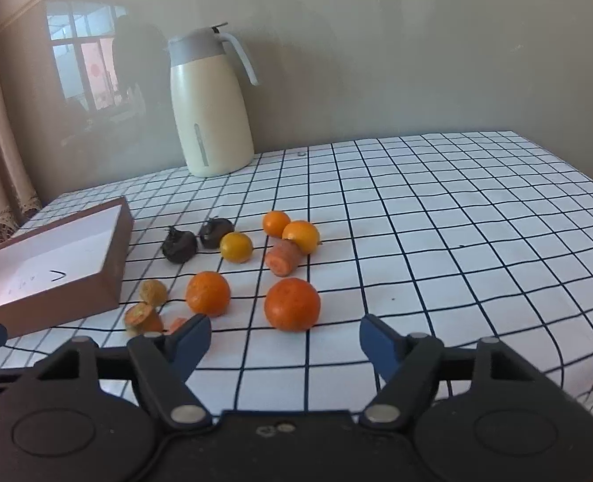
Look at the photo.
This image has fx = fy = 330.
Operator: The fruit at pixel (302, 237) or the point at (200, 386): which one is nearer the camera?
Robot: Closer: the point at (200, 386)
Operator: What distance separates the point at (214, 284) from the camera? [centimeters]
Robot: Depth: 26.1 centimeters.
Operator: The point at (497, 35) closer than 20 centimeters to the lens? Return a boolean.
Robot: False
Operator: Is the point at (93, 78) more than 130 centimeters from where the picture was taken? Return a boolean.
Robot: False
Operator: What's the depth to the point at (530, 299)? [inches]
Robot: 8.8 inches from the camera.
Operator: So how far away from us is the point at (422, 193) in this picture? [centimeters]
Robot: 40.7 centimeters.
